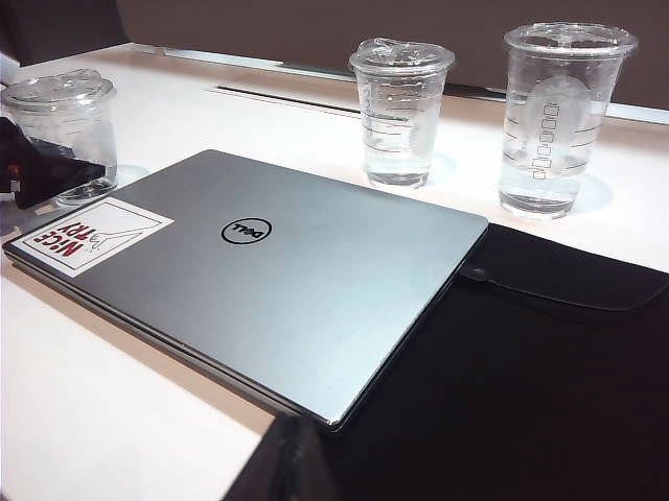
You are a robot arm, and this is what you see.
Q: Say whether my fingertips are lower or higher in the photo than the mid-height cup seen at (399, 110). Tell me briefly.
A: The fingertips are lower in the photo.
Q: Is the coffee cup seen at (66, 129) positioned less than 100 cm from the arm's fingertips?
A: yes
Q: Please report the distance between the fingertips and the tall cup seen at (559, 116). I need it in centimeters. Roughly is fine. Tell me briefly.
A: 35 cm.
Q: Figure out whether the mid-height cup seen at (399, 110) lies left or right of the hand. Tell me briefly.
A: My answer: right.
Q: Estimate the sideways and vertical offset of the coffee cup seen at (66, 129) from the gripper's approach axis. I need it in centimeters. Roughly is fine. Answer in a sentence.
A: In the tool frame, pointing the fingers straight at the coffee cup seen at (66, 129) calls for a shift of 24 cm left and 5 cm down.
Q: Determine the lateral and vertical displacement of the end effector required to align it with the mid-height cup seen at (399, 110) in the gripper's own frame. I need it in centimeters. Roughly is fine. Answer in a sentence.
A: The gripper should go 5 cm right and 3 cm down.
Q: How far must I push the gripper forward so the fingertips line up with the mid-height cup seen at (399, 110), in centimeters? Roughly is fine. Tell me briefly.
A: Approx. 36 cm.
